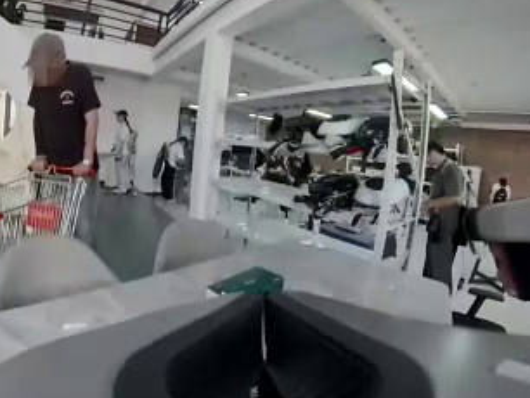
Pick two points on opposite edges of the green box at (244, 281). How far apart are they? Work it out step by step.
Physical span ≈ 15.0 cm
Edge pixels: (217, 281), (283, 281)
Span in pixels = 283 - 217 = 66 px
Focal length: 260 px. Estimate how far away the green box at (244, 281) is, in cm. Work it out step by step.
Depth = focal length * physical span / span in pixels = 260 * 15.0 / 66 = 59.1 cm
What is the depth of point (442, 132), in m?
5.835
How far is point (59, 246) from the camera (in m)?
0.655
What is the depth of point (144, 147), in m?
5.817
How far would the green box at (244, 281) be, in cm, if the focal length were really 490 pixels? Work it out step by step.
Depth = focal length * physical span / span in pixels = 490 * 15.0 / 66 = 111.4 cm
